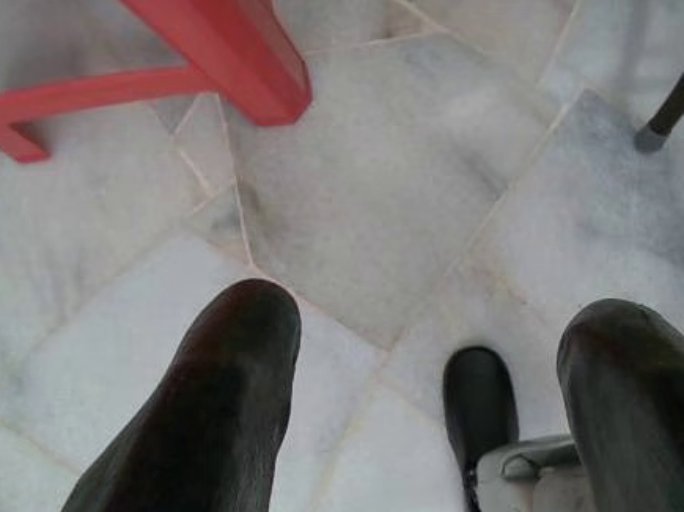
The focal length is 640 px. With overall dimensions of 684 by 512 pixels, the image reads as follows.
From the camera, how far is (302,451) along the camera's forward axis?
0.643 metres

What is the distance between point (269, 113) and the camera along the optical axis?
64.0 cm

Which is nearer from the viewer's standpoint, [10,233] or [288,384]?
[288,384]

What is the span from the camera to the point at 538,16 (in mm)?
652

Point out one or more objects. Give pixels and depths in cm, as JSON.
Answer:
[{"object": "marble floor", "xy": [400, 193], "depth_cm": 65.6}]

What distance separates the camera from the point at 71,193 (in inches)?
27.66

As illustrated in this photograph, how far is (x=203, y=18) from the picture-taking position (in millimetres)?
484

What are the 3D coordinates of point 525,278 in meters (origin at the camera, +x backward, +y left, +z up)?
(-0.632, -0.185, -0.023)

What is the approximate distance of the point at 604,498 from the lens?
8.3 centimetres

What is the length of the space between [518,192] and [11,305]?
0.549 metres

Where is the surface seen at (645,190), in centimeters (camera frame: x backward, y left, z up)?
(-62.7, -30.6, 6.6)

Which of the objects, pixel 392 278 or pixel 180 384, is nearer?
pixel 180 384

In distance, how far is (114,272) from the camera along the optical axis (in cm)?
69.0

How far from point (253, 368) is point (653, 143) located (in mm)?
651

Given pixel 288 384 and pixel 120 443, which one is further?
pixel 288 384

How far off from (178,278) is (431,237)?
0.267 metres

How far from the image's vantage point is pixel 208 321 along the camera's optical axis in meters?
0.092

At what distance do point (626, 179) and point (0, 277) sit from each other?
666 mm
